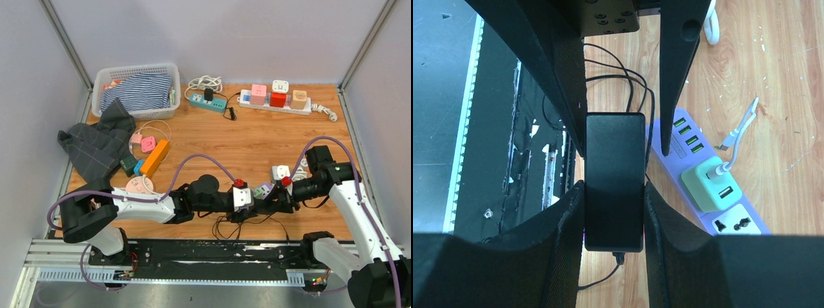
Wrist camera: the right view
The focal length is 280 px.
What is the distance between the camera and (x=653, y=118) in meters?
0.306

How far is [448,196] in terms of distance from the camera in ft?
1.021

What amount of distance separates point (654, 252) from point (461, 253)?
0.200 ft

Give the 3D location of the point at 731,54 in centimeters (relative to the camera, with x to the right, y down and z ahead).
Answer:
(13.1, -11.5, 31.5)

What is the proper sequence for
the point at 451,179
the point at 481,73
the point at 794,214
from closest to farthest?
1. the point at 794,214
2. the point at 451,179
3. the point at 481,73

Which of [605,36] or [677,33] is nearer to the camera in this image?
[677,33]

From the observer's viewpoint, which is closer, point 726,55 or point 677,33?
point 677,33

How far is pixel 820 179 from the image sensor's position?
280 millimetres

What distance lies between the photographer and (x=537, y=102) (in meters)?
0.325

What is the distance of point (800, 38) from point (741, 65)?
7.6 cm

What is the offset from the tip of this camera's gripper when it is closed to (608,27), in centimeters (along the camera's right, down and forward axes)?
(-0.4, -9.4, 1.4)

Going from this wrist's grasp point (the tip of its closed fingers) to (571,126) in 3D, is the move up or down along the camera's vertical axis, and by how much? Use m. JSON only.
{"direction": "up", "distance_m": 0.034}

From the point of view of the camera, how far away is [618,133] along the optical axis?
0.436 feet

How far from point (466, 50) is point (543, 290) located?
36.0 centimetres

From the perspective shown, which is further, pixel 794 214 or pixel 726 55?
pixel 726 55

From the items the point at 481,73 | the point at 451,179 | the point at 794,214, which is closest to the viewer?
the point at 794,214

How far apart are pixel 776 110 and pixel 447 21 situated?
415mm

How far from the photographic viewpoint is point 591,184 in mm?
135

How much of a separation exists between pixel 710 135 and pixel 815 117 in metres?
0.117

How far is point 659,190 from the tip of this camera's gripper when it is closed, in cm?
15.3

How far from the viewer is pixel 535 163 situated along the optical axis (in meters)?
0.312

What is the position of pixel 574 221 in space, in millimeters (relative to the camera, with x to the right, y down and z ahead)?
(-17, 26, 108)

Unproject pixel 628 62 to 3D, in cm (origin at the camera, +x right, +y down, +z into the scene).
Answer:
(1.2, -10.8, 32.5)

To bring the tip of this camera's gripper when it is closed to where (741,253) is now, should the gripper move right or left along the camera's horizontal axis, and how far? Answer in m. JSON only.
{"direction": "right", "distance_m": 0.016}

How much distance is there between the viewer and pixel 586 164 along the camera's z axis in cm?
13.5

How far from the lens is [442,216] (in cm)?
30.8

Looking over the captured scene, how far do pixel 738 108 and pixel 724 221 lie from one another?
130 mm
